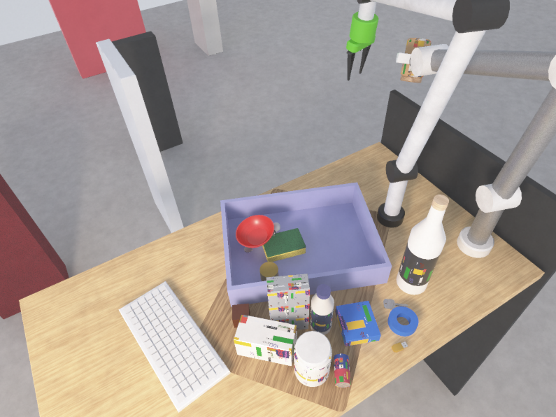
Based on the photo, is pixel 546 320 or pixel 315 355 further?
pixel 546 320

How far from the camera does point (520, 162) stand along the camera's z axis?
2.829 feet

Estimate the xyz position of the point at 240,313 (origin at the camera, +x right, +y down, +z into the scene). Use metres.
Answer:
(-0.089, 0.247, 0.966)

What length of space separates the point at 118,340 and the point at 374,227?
691 millimetres

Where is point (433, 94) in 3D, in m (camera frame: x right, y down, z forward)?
(0.304, -0.223, 0.808)

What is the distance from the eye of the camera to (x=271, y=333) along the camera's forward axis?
0.889 metres

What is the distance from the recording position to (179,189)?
264.8 centimetres

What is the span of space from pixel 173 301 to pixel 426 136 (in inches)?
28.11

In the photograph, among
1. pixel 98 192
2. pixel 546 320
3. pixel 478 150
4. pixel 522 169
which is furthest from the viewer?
pixel 98 192

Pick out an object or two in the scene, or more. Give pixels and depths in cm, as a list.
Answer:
- keyboard (174,345): 94.3 cm
- bottle (423,249): 89.9 cm
- sponge (284,245): 110.4 cm

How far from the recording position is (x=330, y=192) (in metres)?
1.201

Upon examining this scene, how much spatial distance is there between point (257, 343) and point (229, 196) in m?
1.770

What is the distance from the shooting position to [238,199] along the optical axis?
1.172 metres

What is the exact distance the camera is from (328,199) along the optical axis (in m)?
1.221

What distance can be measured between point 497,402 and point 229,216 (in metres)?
1.401

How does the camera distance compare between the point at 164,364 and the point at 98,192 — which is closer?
the point at 164,364

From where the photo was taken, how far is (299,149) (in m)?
2.878

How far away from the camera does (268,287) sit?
33.50 inches
